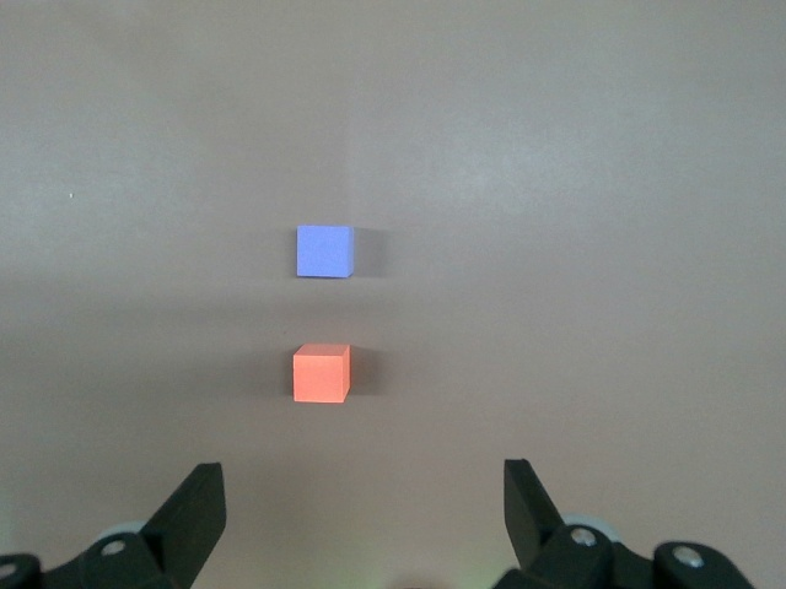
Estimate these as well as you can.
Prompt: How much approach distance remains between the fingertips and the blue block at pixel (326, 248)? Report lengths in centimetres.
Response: 40.8 cm

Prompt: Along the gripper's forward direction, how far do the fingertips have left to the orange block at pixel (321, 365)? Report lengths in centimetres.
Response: 41.4 cm

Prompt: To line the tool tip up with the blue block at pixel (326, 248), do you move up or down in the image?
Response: up

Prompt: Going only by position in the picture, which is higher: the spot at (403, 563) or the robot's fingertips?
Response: the robot's fingertips

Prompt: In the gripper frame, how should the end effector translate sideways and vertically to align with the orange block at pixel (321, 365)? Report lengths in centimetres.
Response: 7.7 cm to the left, then 7.3 cm down

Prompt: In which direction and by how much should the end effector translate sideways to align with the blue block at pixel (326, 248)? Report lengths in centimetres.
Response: 6.8 cm to the left

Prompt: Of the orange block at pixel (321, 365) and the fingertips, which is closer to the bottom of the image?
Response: the fingertips

